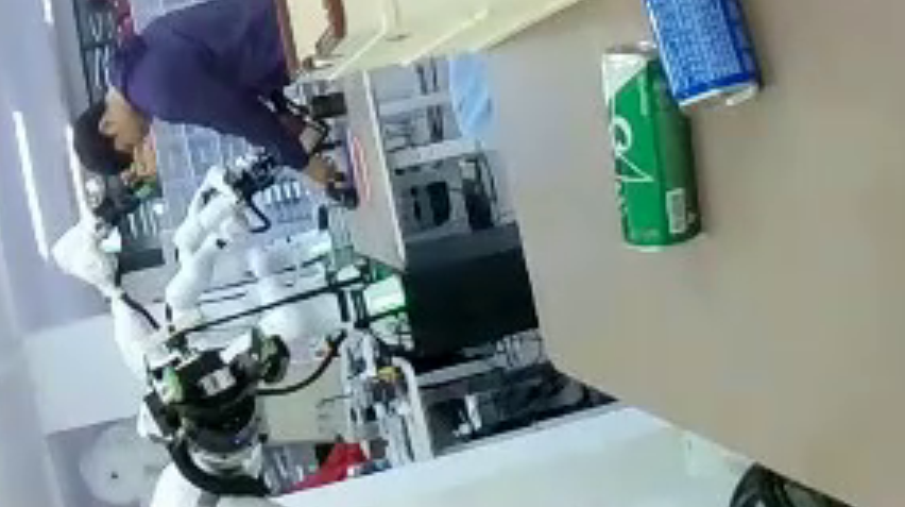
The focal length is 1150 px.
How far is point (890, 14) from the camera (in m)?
0.495
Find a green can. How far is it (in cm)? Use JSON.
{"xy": [661, 212], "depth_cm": 73.7}
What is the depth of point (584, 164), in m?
0.971
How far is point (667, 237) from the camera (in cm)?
74.2
